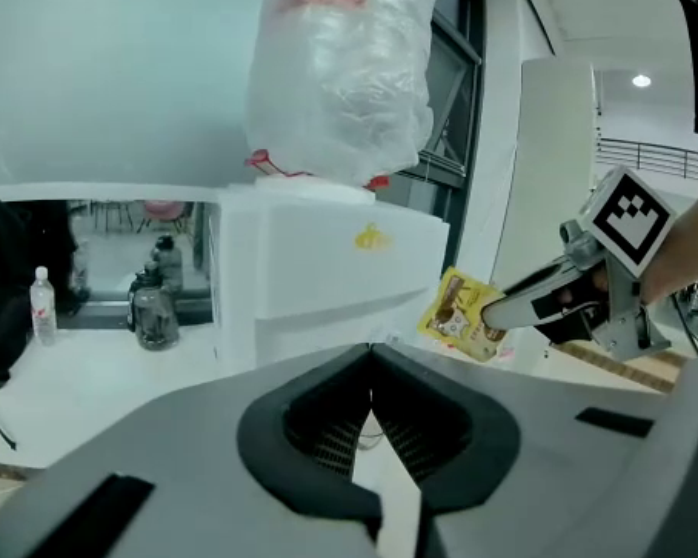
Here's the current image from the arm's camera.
[request] How far is point column 506, row 166 from me, looking through this camera?
[reply] 1106 mm.
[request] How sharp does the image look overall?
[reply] It looks somewhat soft and grainy, without crisp fine detail.
[request] Could you estimate how far the packet at pixel column 462, row 311 is from the camera?
[reply] 234 mm.
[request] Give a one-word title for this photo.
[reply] Grippers
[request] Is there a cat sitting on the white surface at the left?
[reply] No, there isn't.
